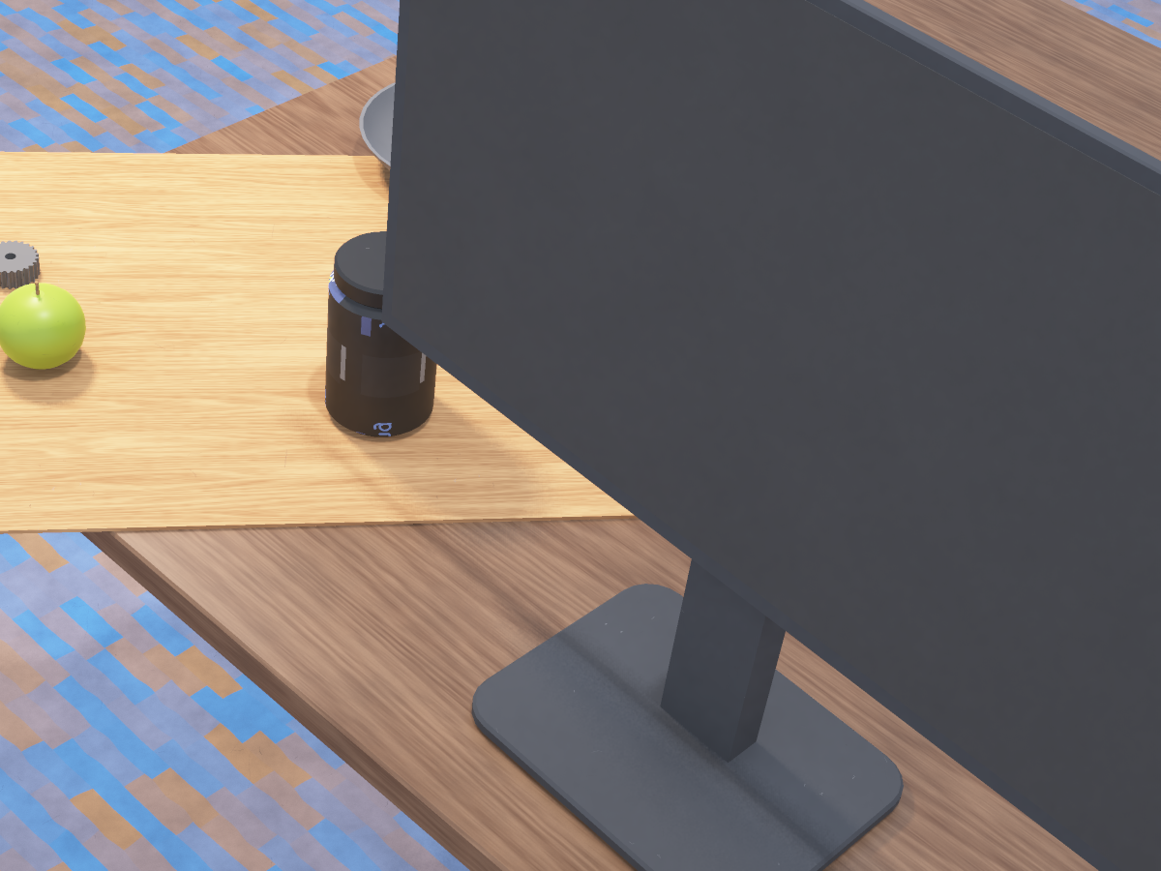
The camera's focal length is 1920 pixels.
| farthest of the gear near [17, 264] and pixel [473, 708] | gear near [17, 264] |
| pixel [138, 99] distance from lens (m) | 3.19 |
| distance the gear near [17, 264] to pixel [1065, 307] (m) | 0.84 |
